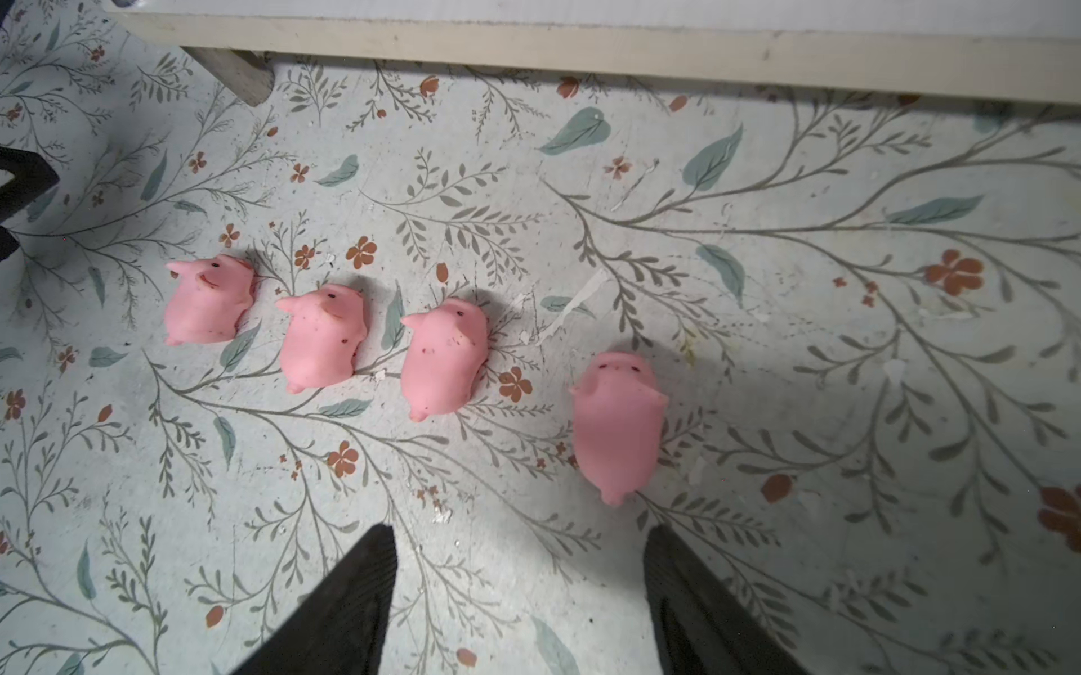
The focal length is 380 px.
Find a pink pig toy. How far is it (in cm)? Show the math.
Location: (328, 329)
Opposite edges: (317, 290), (328, 385)
Span in pixels = sqrt((328 - 317)**2 + (385 - 290)**2) = 96 px
Actual span ~ 4.0 cm
Distance from the camera = focal length * actual span / span in pixels = 380 * 4.0 / 96 = 15.8 cm
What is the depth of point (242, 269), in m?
0.200
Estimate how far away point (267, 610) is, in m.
0.171
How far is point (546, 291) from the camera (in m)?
0.168
